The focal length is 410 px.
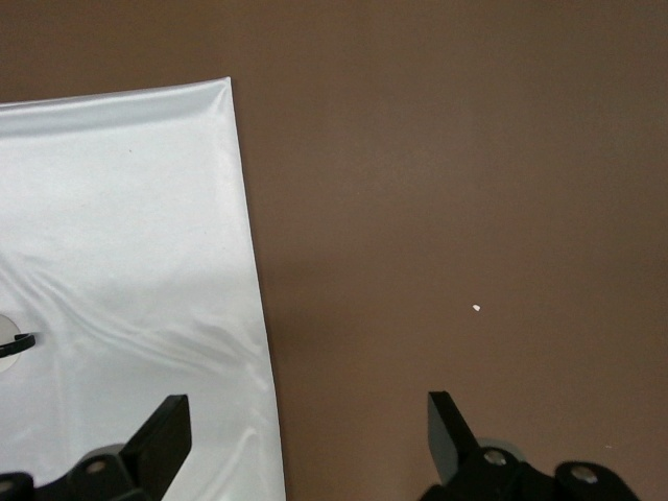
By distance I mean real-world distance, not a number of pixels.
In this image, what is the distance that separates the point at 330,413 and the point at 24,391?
44.1 cm

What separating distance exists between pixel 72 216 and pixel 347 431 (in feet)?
1.620

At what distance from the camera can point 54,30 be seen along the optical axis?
0.532m

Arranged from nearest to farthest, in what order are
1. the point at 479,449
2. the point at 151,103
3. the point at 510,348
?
1. the point at 479,449
2. the point at 151,103
3. the point at 510,348

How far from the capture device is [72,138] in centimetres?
54.3

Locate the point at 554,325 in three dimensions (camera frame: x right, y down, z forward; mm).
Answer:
(316, 106, 580)

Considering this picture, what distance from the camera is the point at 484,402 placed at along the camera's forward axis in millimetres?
589

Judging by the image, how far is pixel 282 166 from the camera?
0.554 m

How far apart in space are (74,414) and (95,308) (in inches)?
6.38

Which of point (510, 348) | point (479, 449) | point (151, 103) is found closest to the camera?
point (479, 449)

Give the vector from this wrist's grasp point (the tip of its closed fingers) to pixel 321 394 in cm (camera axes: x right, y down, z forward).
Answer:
(-1.0, 14.6, 42.1)

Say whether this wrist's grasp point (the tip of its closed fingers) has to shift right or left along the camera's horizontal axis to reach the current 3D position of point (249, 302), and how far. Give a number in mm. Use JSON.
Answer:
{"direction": "left", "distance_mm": 111}

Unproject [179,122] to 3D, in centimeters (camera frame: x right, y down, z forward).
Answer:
(-21.3, -17.5, 54.3)

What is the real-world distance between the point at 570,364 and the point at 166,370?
0.586m

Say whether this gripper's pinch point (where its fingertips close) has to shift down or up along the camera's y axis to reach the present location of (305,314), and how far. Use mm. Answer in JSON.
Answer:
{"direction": "down", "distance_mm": 29}

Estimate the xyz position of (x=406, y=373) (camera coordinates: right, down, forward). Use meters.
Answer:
(0.101, 0.175, 0.584)

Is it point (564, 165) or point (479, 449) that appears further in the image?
point (564, 165)

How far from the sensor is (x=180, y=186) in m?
0.552

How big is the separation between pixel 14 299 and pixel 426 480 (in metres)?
0.650

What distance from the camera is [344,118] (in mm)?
549

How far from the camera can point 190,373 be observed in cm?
57.6

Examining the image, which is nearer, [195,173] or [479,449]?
[479,449]

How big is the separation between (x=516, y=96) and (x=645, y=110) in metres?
0.182

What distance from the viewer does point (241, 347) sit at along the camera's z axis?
1.881 feet

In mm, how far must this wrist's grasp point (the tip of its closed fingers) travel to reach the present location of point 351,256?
408

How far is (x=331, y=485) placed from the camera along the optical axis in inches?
23.55

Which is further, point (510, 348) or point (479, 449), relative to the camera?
point (510, 348)
